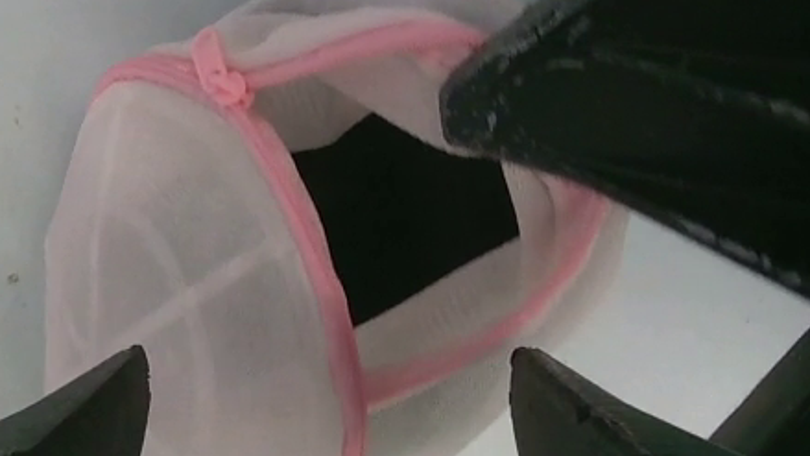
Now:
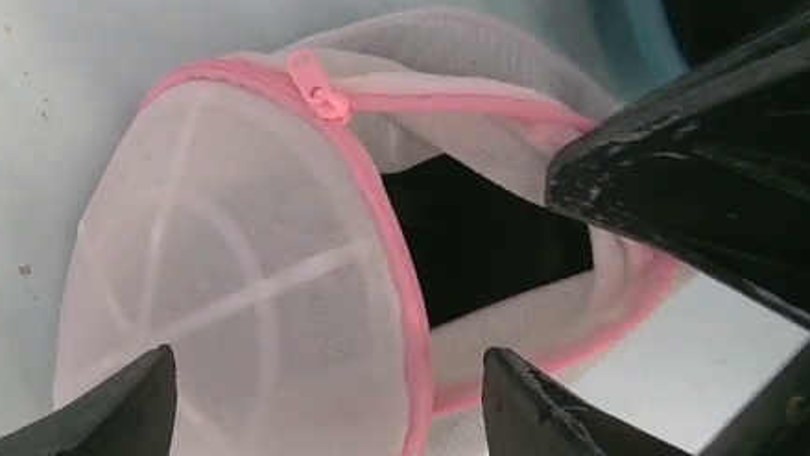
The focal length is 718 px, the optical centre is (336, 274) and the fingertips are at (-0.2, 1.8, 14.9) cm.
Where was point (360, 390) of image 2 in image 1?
[291, 396]
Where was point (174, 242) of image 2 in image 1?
[109, 256]
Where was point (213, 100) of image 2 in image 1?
[132, 101]
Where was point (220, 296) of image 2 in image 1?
[153, 308]
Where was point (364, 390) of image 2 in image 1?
[295, 396]
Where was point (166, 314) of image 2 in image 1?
[110, 330]
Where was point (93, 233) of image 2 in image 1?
[52, 246]
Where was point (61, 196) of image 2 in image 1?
[41, 201]
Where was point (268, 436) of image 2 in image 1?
[214, 450]
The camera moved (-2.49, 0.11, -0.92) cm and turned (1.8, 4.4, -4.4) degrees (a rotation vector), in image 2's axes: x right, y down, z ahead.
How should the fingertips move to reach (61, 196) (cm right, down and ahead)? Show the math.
Same point in image 1: (41, 201)
Lens distortion: small
Corrected for the turn = (41, 201) rotated by (-1.8, -4.4, 4.4) degrees = (-19, 196)
Disparity in x = -19 - 61 = -80 px
Pixels from centre = -19 - 336 = -355 px
Depth = (focal length * move right - pixels from centre * move ahead) / disparity = (718 * (-2.49) - (-355) * (-0.92)) / (-80) = (-1787.82 - 326.6) / (-80) = -2114.42 / (-80) = 26.4 cm
Right of the camera = (x - centre x) * depth / focal length = (61 - 336) * 26.4 / 718 = -10.1 cm
Down from the camera = (y - centre y) * depth / focal length = (196 - 274) * 26.4 / 718 = -2.9 cm
Offset = (right, down, depth) - fingertips = (-10.1, -2.9, 26.4) - (-0.2, 1.8, 14.9) = (-9.9, -4.7, 11.5) cm
Would the fingertips close on that exact spot? no
